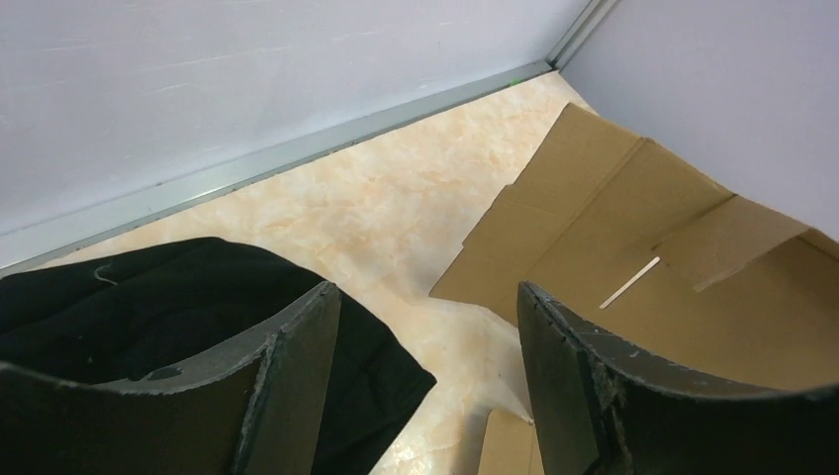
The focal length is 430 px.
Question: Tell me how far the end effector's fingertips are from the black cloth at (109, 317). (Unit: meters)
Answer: It measures 0.18 metres.

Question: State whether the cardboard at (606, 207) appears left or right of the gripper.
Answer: That's right.

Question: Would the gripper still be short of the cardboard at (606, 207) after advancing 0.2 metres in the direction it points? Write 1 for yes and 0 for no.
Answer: 0

